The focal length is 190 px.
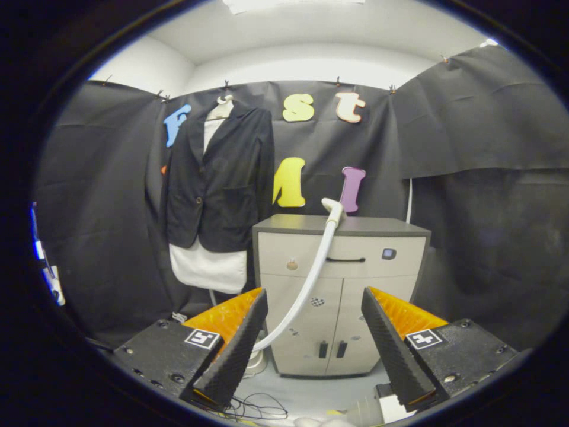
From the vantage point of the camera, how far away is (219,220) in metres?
0.623

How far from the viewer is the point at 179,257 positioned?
0.652m

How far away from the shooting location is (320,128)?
3.386ft

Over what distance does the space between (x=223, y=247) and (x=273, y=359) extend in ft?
2.109

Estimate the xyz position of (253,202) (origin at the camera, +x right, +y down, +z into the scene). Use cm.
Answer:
(-10.2, -4.2, 64.1)

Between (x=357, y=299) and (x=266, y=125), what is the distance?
0.745 m

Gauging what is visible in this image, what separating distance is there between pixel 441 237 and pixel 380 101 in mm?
1048

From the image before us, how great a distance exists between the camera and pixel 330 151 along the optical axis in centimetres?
104.1

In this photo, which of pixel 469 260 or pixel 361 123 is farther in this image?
pixel 361 123

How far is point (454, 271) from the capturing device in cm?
59.6

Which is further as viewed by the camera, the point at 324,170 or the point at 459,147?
the point at 324,170

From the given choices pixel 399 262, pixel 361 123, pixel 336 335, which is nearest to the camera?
pixel 399 262

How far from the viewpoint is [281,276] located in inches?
21.06

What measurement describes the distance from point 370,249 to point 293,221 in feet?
0.877

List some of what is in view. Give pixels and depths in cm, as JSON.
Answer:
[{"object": "white garment", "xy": [209, 268], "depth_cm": 64.1}]

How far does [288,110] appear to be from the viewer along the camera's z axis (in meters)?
1.039

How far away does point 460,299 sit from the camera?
1.689 ft

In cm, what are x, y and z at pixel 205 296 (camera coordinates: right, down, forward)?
(-62.9, 69.6, 126.4)
